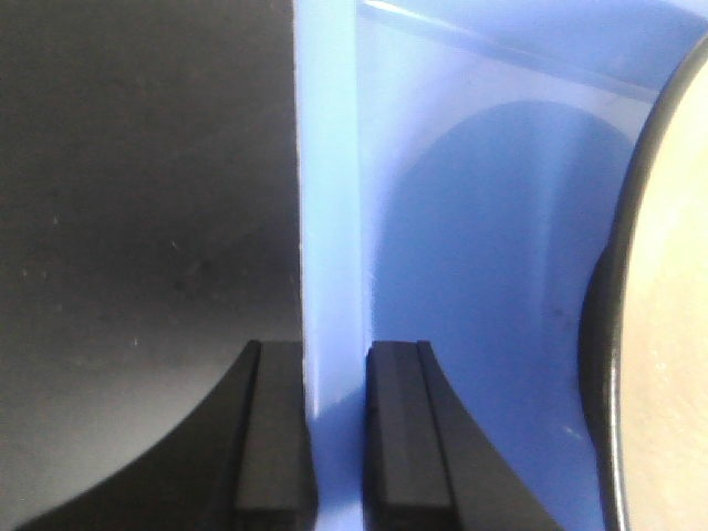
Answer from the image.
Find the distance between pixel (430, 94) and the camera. ~16.8 cm
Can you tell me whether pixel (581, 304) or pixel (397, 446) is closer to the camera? pixel (397, 446)
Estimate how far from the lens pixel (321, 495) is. ~9.5 cm
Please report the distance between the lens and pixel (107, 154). ~31.6 cm
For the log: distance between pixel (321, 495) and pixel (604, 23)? ~16.4 cm
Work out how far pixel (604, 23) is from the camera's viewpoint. ~17.5 cm
